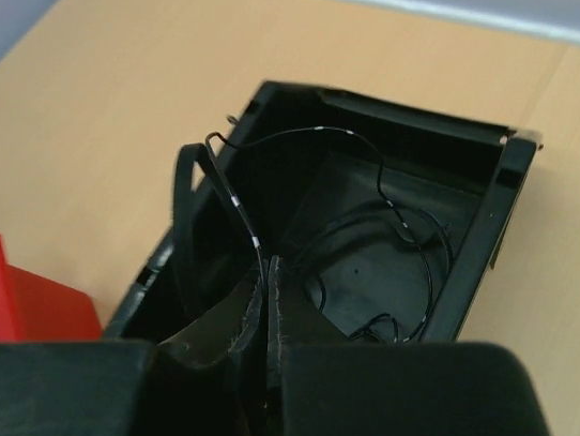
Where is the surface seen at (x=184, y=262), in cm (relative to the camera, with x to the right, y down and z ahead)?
(-3.8, 1.6, 15.3)

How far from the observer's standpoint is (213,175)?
0.571 ft

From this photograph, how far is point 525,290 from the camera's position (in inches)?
7.70

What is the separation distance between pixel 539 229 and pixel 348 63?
0.163 metres

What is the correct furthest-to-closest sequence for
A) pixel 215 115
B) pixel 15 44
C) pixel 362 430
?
pixel 15 44, pixel 215 115, pixel 362 430

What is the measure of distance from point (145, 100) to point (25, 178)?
12.1 cm

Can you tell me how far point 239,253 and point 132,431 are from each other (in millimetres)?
179

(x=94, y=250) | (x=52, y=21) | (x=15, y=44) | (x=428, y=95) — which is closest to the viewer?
(x=428, y=95)

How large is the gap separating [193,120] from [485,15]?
21.2cm

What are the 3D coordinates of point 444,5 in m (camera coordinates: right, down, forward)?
(0.106, -0.145, 0.286)

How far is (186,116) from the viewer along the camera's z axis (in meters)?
0.319

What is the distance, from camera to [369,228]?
229 mm

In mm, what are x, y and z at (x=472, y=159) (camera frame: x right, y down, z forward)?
(85, -27, 196)

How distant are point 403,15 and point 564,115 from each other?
130mm

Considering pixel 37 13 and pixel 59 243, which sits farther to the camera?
pixel 37 13

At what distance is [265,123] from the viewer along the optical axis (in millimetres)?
197

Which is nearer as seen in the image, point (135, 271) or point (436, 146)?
point (436, 146)

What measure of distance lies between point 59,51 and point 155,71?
5.61 inches

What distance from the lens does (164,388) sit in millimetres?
36

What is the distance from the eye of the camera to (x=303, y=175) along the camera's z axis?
0.240 meters

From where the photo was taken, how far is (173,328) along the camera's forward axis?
17.9 cm

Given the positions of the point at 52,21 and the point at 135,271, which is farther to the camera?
the point at 52,21

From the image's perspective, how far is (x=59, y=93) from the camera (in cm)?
38.8
